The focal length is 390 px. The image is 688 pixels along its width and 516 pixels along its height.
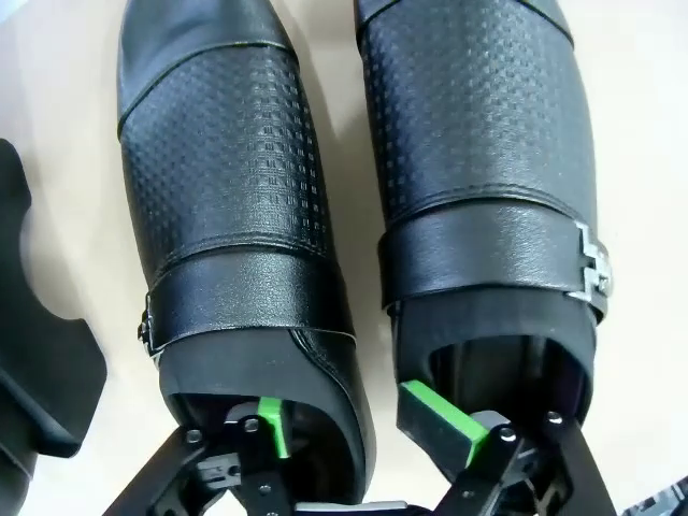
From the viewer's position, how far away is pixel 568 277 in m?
0.099

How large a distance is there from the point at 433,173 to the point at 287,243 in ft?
0.157

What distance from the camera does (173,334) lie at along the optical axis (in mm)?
108

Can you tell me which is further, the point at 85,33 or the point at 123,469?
the point at 123,469

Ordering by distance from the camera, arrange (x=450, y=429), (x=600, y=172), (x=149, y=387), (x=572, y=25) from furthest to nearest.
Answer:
(x=149, y=387)
(x=600, y=172)
(x=572, y=25)
(x=450, y=429)

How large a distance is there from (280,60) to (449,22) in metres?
0.062

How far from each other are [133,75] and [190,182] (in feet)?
0.198

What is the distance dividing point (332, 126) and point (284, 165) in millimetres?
58

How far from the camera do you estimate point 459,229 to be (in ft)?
0.348

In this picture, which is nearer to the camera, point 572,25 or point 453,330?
point 453,330

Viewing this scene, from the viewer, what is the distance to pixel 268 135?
12.2cm

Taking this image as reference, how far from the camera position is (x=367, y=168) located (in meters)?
0.174

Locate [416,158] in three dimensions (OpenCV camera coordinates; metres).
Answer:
(0.022, -0.033, 0.114)

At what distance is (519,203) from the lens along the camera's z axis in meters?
0.102

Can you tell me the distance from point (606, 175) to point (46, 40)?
315mm

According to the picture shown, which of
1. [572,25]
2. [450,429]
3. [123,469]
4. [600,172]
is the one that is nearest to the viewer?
[450,429]

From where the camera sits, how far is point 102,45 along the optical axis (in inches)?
5.77

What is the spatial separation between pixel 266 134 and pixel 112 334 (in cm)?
17.0

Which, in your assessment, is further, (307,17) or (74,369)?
(74,369)

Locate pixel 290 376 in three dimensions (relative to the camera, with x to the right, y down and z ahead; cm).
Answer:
(-1.5, 3.1, 10.5)

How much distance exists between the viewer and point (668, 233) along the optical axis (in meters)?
0.184

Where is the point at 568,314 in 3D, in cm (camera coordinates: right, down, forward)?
(6.4, 1.4, 9.8)

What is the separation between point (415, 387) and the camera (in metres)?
0.114
